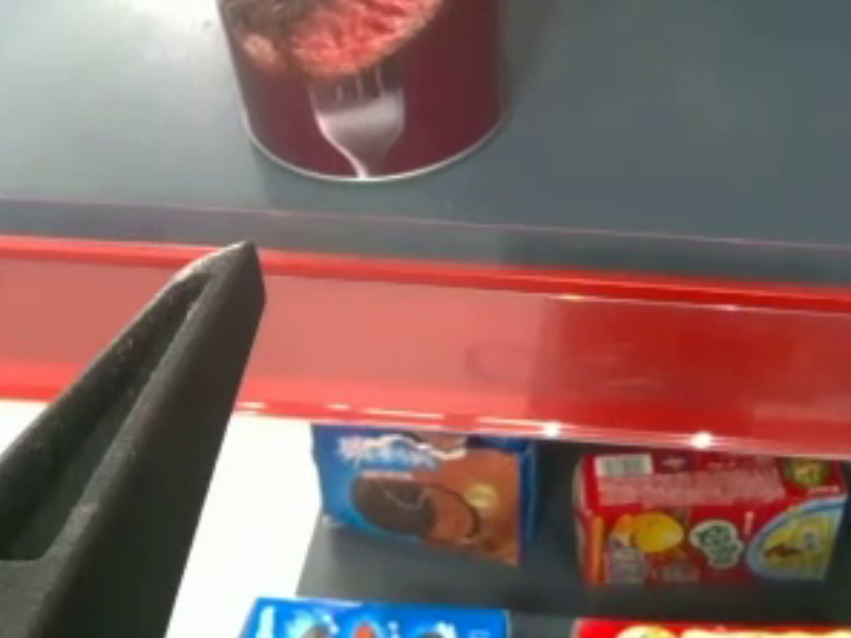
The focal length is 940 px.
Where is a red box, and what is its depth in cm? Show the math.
Location: (685, 515)
Endpoints: (576, 517), (840, 517)
Span in pixels = 840 - 576 = 264 px
Actual span ~ 15.9 cm
Distance from the camera = focal length * actual span / span in pixels = 940 * 15.9 / 264 = 56.6 cm
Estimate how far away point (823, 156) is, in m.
0.231
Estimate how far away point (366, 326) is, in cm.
22.1
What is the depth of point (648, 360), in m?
0.218
